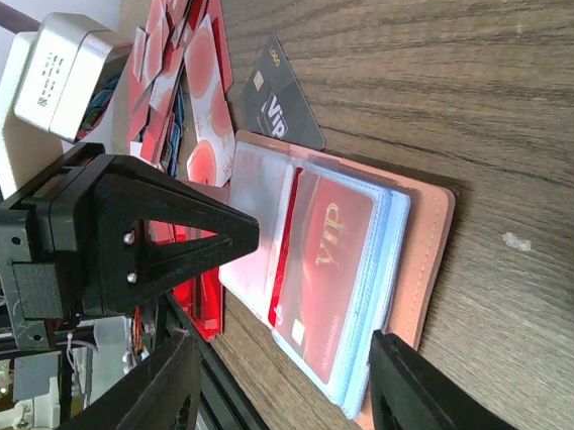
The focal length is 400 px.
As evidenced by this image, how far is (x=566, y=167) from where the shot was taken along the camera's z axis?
0.351 ft

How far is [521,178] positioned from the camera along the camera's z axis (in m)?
0.116

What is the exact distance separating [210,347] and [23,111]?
0.220 metres

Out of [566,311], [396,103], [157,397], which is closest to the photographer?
[157,397]

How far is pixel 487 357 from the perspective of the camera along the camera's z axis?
125mm

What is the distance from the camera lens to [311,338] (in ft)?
0.591

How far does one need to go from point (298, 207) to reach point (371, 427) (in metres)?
0.098

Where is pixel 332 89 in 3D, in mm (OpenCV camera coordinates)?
(21, -59, 185)

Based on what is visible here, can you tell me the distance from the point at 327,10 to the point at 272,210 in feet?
0.336

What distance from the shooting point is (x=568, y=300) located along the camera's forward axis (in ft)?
0.349

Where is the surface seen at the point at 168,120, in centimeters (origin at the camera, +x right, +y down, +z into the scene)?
(-10.9, -8.7, 35.8)

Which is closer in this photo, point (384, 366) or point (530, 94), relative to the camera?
point (384, 366)

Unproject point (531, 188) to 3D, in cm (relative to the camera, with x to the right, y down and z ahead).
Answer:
(7.0, -0.8, 11.4)

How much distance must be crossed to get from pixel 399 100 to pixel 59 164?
15.5 cm

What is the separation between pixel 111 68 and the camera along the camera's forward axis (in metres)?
0.152

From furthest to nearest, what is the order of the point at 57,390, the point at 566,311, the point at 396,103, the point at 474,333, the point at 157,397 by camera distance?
the point at 57,390 → the point at 396,103 → the point at 474,333 → the point at 566,311 → the point at 157,397

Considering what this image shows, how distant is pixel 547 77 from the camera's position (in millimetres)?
110

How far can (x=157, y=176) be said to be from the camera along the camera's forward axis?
19.4 centimetres

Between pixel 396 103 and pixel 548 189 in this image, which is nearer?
pixel 548 189

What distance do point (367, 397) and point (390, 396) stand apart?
0.277ft

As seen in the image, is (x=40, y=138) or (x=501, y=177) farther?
(x=40, y=138)

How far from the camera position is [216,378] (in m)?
0.294

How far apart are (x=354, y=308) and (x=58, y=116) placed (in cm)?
13.4
